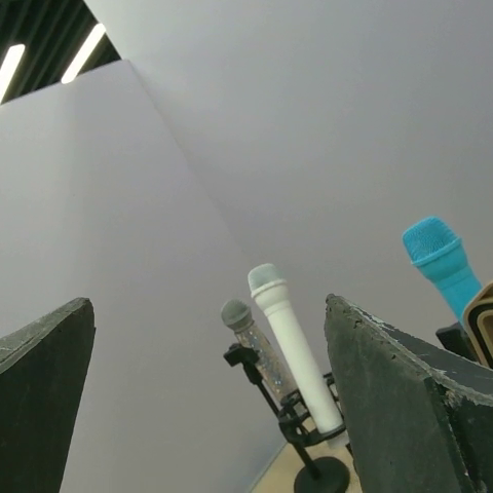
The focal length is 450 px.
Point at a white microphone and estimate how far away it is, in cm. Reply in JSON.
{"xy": [269, 292], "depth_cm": 55.8}
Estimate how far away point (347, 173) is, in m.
0.79
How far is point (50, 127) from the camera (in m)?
0.91
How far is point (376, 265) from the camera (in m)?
0.85
